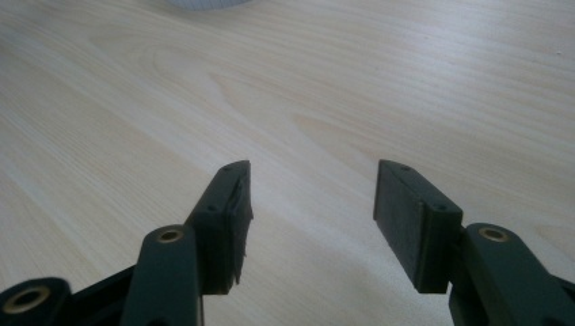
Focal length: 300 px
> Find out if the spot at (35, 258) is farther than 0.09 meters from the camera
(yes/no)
Yes.
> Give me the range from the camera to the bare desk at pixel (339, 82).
0.205 meters.
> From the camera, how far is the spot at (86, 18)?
0.323 meters.
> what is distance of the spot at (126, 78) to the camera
0.256 meters.
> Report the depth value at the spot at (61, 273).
0.174 meters.
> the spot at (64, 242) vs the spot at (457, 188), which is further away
The spot at (64, 242).
